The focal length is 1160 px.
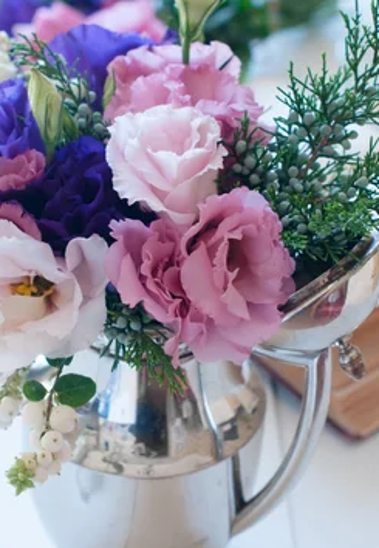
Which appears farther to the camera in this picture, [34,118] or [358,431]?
[358,431]

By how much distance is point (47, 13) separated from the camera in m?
1.01

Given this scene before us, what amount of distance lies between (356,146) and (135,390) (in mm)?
422

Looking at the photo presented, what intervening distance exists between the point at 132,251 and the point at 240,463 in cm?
21

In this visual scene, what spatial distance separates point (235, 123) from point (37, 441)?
0.65ft

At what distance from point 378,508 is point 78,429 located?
1.03ft

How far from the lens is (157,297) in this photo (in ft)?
1.84

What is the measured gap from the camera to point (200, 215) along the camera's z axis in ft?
1.85

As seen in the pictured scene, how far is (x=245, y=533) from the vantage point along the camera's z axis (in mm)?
825

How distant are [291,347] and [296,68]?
2.28 ft

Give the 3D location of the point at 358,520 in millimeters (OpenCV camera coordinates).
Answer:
(123, 180, 840)

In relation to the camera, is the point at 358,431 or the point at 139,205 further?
the point at 358,431

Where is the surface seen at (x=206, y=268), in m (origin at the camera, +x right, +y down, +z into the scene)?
(0.01, 0.00, 0.56)

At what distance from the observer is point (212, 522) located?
2.43 feet

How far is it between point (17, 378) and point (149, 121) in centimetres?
16

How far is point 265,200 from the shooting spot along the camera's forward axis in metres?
0.57

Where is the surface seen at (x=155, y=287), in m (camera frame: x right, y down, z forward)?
(-0.02, 0.01, 0.56)

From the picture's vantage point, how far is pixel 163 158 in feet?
1.82

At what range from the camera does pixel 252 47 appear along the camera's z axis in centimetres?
131

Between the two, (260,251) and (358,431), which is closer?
(260,251)

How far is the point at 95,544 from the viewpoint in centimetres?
74
